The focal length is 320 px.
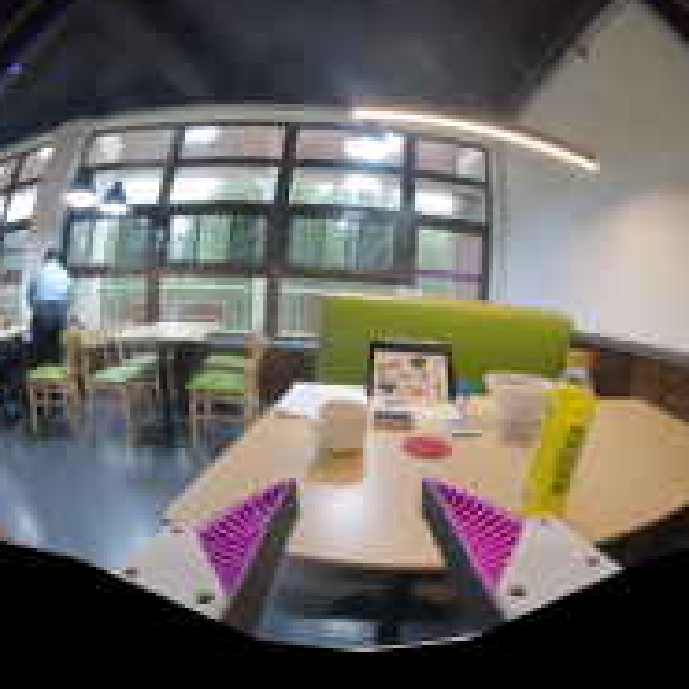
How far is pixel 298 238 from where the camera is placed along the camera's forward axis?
3.257m

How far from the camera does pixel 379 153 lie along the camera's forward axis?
6.693 feet

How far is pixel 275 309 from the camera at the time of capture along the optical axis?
3345mm

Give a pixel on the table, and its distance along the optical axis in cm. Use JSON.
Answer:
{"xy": [357, 501], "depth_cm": 38.1}

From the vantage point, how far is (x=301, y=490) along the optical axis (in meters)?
0.398

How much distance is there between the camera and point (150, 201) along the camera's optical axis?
8.975ft

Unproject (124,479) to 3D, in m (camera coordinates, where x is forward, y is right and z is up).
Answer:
(1.415, -1.297, -0.757)

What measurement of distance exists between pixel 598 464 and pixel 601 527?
0.754 ft

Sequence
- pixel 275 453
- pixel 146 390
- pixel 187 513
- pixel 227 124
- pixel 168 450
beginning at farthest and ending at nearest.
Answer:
pixel 227 124 > pixel 146 390 > pixel 168 450 > pixel 275 453 > pixel 187 513

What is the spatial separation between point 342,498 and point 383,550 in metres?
0.112

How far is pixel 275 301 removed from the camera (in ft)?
10.940

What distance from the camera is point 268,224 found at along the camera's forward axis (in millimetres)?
3198

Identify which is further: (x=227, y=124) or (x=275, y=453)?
(x=227, y=124)

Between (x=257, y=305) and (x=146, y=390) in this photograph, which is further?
(x=257, y=305)

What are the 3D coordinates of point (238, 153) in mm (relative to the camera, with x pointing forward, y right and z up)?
(2961, -1186, 2095)

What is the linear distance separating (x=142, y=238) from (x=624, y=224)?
4.054 m

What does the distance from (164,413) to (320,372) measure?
1.394m

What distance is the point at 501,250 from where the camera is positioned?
3.026 m
